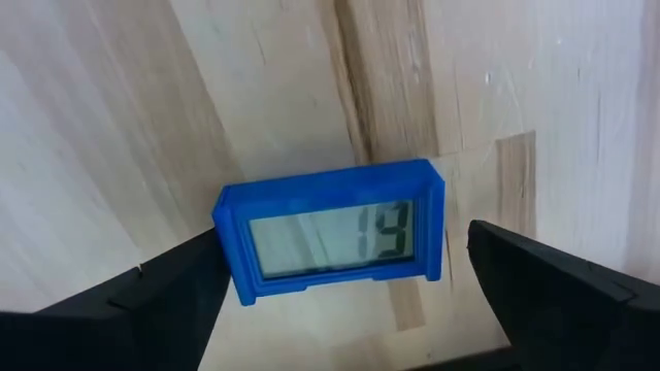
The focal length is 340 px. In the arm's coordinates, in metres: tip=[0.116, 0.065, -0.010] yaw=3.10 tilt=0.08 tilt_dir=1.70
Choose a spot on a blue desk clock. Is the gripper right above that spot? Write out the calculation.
Blue desk clock: pixel (330, 244)
Going straight down, the gripper lands at: (360, 239)
Offset right in the picture ≈ -0.010 m
Offset up in the picture ≈ 0.002 m
Picture right, in the arm's axes = (cos(yaw), sin(yaw)) = (cos(3.10), sin(3.10)) = (-0.999, 0.042)
Picture up, in the arm's axes = (-sin(yaw), cos(yaw)) = (-0.042, -0.999)
Move = offset right × picture right + offset up × picture up = -0.010 × (-0.999, 0.042) + 0.002 × (-0.042, -0.999) = (0.010, -0.002) m
Goal = tip + move = (0.116, 0.065) + (0.010, -0.002) = (0.126, 0.063) m
Length of the move = √(0.010² + (-0.002)²) = 0.010 m
Lined up (within 0.02 m)? 0.010 < 0.02, so yes
